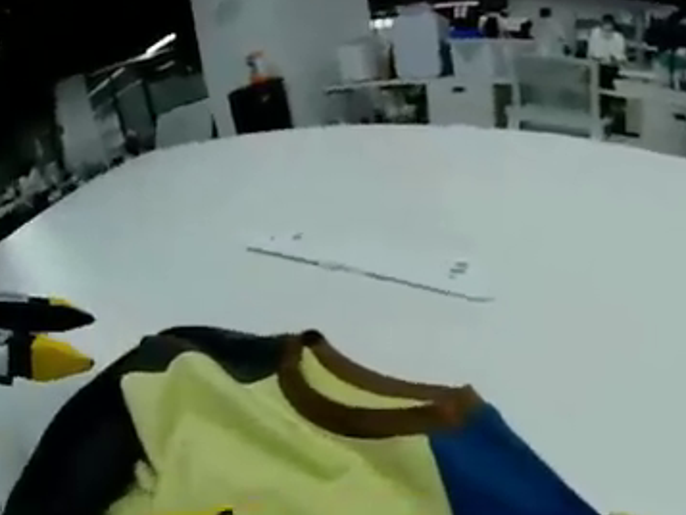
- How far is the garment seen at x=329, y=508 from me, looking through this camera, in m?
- Approx. 0.182 meters
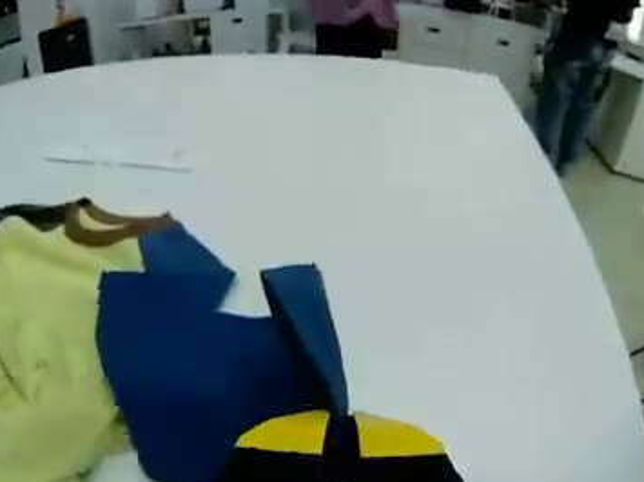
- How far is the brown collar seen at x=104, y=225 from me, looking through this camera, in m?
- Approx. 0.352 meters
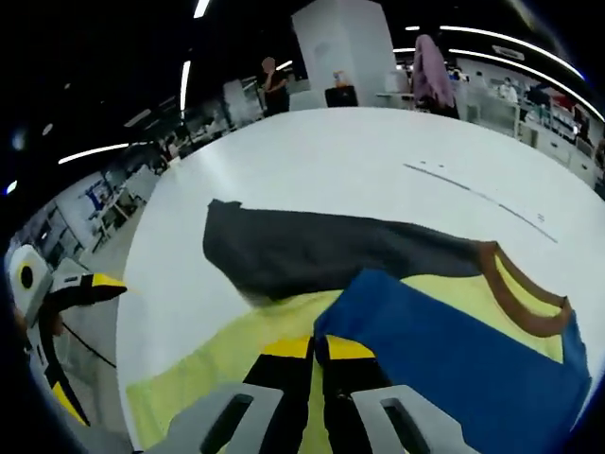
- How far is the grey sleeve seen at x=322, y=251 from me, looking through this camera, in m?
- Approx. 0.200 meters
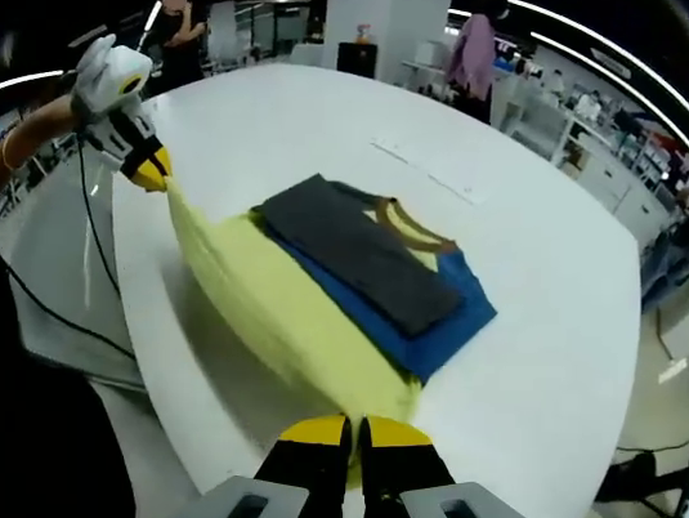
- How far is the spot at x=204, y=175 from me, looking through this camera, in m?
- Approx. 0.480 meters
